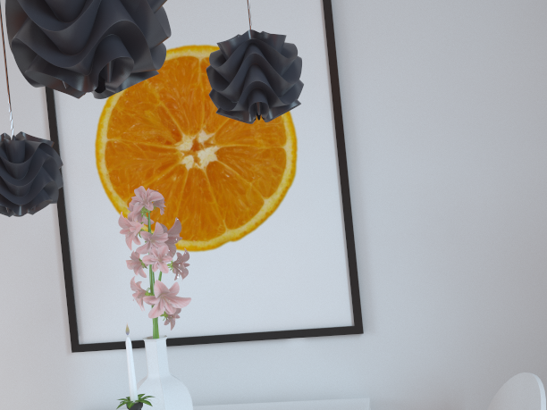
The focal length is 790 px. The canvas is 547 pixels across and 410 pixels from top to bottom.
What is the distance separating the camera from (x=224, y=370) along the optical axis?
2104 mm

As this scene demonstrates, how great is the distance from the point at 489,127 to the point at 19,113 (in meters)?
1.26

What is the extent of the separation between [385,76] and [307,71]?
7.7 inches

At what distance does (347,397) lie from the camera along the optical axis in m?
2.06

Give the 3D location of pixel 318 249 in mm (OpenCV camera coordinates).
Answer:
(115, 116, 2058)

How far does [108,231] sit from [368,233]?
2.30 ft

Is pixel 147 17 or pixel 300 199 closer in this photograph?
pixel 147 17

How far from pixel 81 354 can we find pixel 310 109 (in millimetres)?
918

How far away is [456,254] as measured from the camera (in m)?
2.02

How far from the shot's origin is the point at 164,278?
2118mm

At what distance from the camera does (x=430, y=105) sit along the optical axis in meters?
2.03

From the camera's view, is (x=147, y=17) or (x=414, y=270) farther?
(x=414, y=270)

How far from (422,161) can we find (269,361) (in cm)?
65

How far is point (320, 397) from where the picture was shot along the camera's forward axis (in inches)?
81.3

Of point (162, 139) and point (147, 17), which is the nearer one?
point (147, 17)

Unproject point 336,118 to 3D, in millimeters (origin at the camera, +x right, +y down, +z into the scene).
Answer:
(159, -220, 2046)

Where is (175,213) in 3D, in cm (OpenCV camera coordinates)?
(-26, 2, 211)

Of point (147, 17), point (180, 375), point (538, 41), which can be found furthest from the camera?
point (180, 375)

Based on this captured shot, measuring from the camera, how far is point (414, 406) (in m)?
2.03

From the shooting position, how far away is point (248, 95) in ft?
4.48

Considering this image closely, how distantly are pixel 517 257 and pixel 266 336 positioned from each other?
66cm

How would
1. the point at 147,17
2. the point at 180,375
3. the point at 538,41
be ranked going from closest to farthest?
the point at 147,17 < the point at 538,41 < the point at 180,375

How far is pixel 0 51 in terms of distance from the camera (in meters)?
2.20
